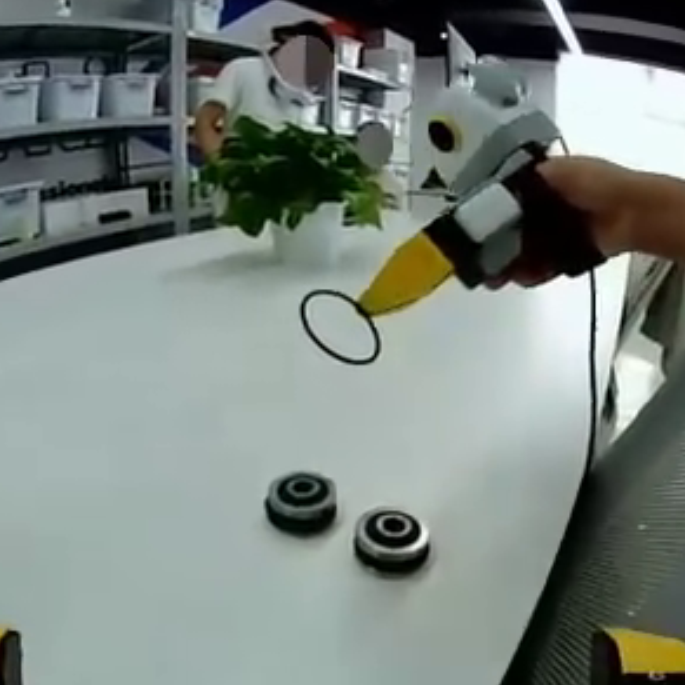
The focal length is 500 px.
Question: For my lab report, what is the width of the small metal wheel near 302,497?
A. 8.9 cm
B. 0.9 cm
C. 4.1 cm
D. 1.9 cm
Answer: C. 4.1 cm

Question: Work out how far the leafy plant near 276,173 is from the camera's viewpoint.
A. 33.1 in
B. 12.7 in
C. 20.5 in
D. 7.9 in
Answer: A. 33.1 in

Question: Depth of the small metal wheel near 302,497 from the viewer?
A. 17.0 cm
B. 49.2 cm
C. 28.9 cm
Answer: C. 28.9 cm

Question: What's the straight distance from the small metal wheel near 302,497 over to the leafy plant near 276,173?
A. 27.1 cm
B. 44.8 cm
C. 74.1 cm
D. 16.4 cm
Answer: C. 74.1 cm

